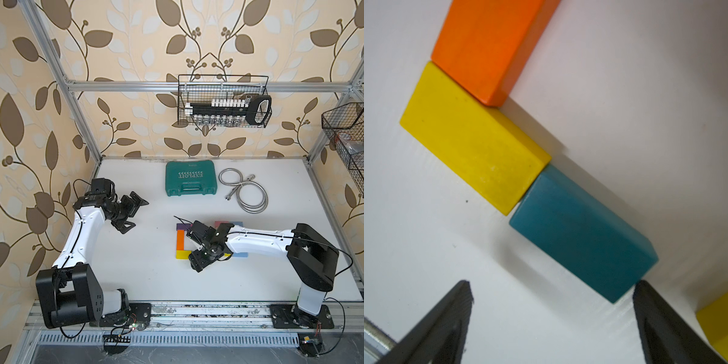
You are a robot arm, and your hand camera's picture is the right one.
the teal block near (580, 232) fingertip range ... 1.4 inches
